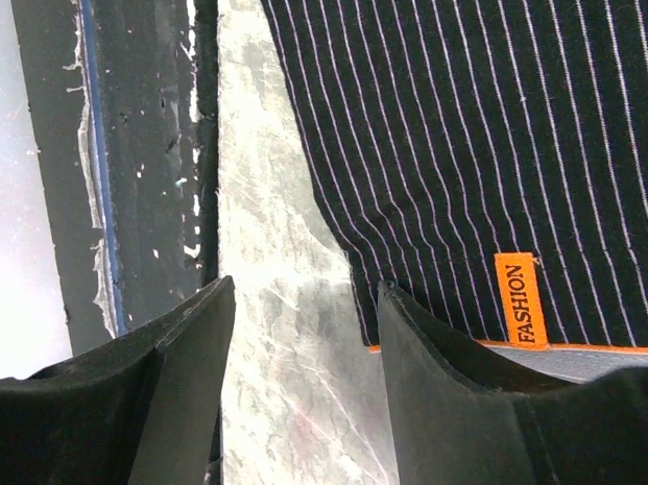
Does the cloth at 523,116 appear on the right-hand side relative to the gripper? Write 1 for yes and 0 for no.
1

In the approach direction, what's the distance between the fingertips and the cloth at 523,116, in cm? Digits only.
1.3

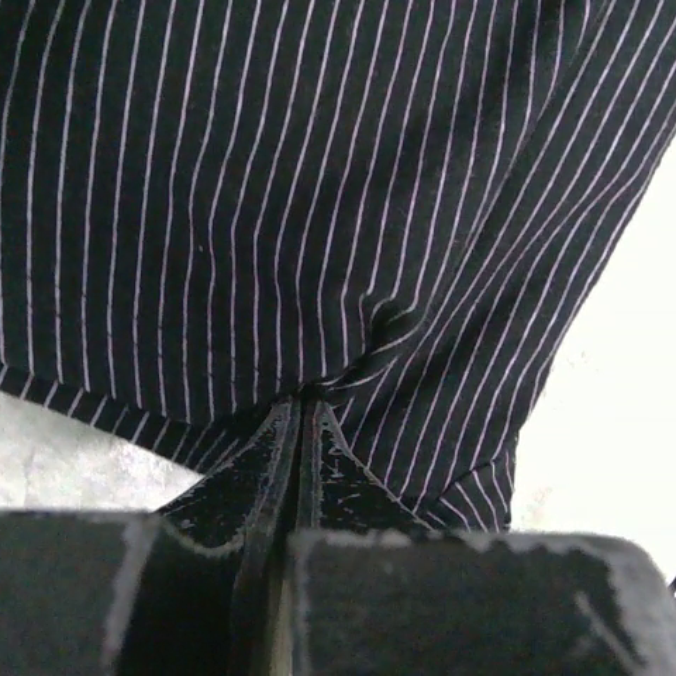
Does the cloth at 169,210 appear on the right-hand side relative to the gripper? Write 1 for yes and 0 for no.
0

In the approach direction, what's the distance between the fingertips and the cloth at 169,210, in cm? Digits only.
1.9

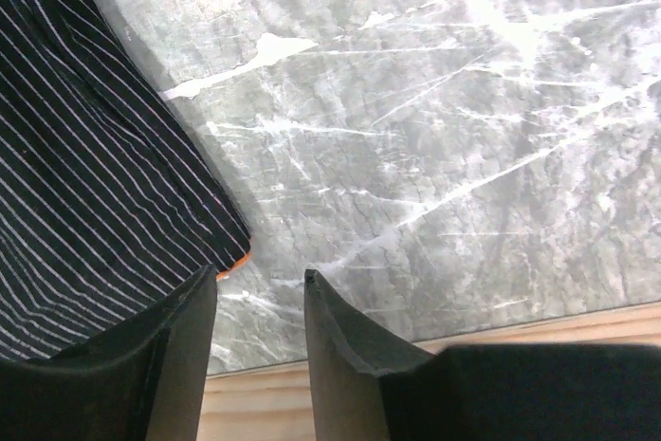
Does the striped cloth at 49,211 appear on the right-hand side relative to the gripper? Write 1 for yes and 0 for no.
0

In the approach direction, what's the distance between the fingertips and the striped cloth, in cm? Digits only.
2.9

